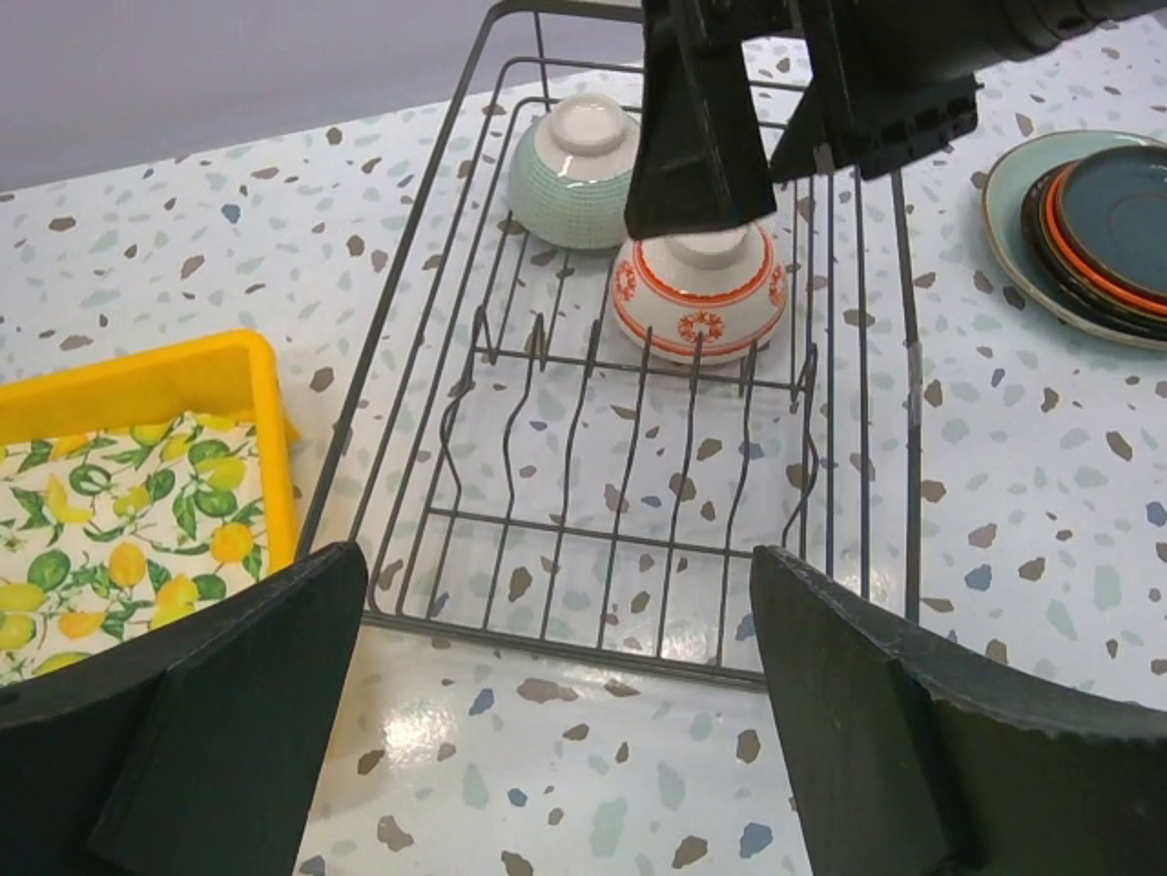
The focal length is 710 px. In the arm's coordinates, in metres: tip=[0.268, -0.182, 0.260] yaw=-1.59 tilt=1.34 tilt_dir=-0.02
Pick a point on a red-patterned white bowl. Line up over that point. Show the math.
Red-patterned white bowl: at (715, 287)
Spot straight below the gripper: (581, 720)
Gap right in the image: about 0.079 m
Gap up in the image: about 0.227 m
Image right, in the arm's axes = (cos(yaw), sin(yaw)) = (cos(-1.59), sin(-1.59)) = (-0.019, -1.000)
Image up, in the arm's axes = (-sin(yaw), cos(yaw)) = (1.000, -0.019)
Move = gap right * image right + gap up * image up = 0.079 * (-0.019, -1.000) + 0.227 * (1.000, -0.019) = (0.225, -0.083) m
Goal = tip + move = (0.268, -0.182) + (0.225, -0.083) = (0.493, -0.265) m
Length of the move = sqrt(0.225^2 + (-0.083)^2) = 0.240 m
Lined up before the move (within 0.02 m)? 0.240 >= 0.02, so no
